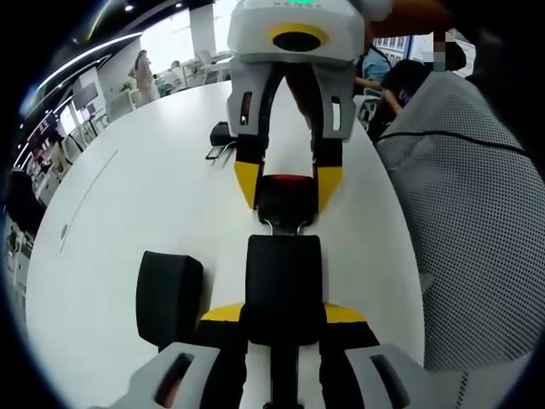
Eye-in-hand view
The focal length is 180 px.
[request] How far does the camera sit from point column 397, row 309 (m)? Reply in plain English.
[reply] Point column 397, row 309 sits about 0.117 m away.
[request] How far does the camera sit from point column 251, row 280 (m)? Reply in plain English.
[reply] Point column 251, row 280 sits about 0.106 m away.
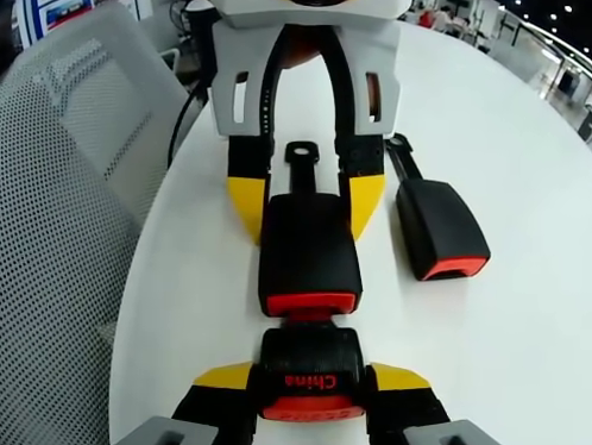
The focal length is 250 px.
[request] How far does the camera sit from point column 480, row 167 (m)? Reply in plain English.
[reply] Point column 480, row 167 sits about 0.228 m away.
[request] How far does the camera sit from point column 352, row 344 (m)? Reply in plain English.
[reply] Point column 352, row 344 sits about 0.109 m away.
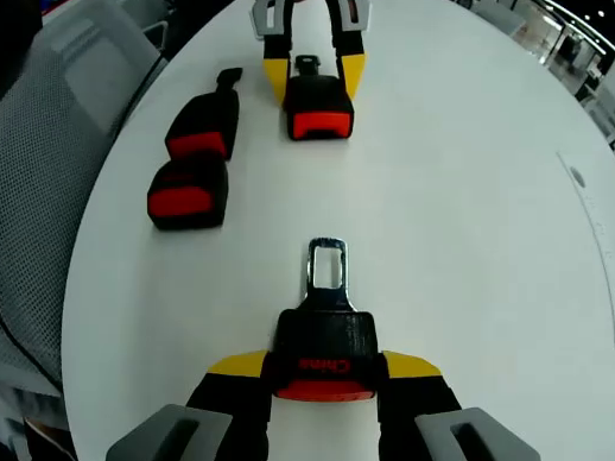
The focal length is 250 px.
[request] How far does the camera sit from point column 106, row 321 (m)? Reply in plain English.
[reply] Point column 106, row 321 sits about 0.130 m away.
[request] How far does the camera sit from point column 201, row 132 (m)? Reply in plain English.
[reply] Point column 201, row 132 sits about 0.160 m away.
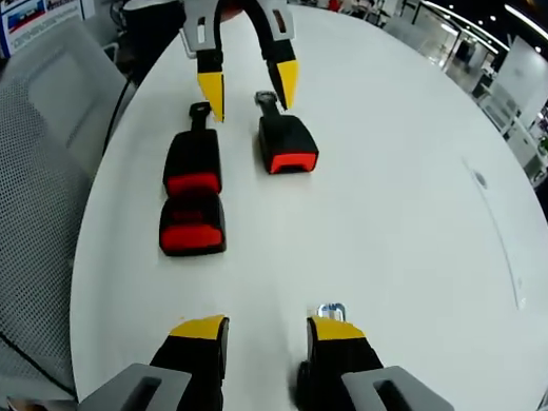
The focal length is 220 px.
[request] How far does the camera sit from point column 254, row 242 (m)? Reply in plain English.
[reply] Point column 254, row 242 sits about 0.187 m away.
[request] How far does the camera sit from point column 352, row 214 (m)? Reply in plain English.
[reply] Point column 352, row 214 sits about 0.215 m away.
